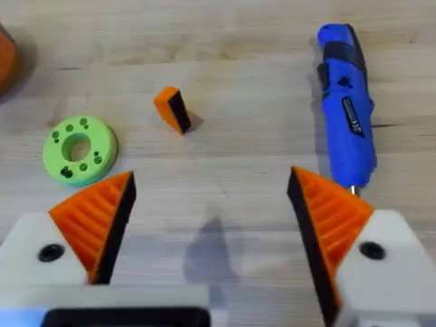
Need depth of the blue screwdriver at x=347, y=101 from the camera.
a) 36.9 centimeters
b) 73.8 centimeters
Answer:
a
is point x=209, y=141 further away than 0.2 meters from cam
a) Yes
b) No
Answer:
a
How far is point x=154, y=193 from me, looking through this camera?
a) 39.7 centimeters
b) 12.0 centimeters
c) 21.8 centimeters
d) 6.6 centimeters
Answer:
a
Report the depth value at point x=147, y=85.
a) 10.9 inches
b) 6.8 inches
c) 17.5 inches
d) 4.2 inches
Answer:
c
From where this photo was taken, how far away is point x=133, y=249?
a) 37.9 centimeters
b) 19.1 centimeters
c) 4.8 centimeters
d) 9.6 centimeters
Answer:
a
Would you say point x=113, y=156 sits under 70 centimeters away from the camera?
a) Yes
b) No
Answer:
a
